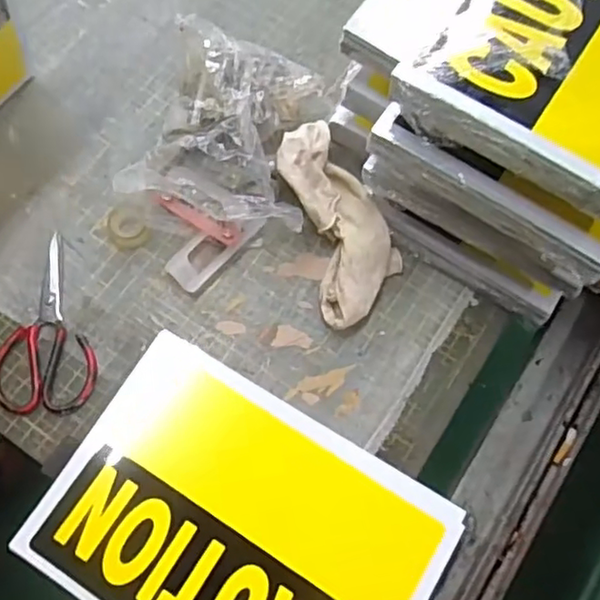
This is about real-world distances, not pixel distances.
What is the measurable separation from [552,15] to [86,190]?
0.538m

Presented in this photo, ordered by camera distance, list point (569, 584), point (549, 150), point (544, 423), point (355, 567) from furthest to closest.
point (569, 584) > point (544, 423) > point (355, 567) > point (549, 150)

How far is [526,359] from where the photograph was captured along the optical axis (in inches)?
27.99

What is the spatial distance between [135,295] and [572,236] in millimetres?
462

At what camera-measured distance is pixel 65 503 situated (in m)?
0.589

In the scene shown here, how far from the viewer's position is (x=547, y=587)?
1302 mm

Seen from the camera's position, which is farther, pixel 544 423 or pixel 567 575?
pixel 567 575

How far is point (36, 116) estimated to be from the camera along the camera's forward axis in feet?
2.637

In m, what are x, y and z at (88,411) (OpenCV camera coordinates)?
(-0.225, 0.119, 0.651)

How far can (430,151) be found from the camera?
0.605 meters

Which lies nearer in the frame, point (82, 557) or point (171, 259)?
point (82, 557)

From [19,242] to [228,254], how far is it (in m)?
0.251

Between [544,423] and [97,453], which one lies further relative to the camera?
[544,423]

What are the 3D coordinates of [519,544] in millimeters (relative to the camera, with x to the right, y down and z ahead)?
(217, 242, 621)

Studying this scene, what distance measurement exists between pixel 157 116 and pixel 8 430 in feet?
1.400

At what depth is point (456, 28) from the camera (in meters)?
0.606

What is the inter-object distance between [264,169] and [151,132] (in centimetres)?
21.2

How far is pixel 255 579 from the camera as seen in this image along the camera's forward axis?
574 mm

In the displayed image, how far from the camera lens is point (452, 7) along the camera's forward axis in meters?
0.624

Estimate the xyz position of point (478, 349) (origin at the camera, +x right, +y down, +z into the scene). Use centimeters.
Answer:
(19.8, 5.5, 70.4)

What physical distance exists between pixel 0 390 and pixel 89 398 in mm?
98

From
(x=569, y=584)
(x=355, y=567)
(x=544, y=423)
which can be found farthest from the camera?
(x=569, y=584)

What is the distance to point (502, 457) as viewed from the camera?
67.3 cm
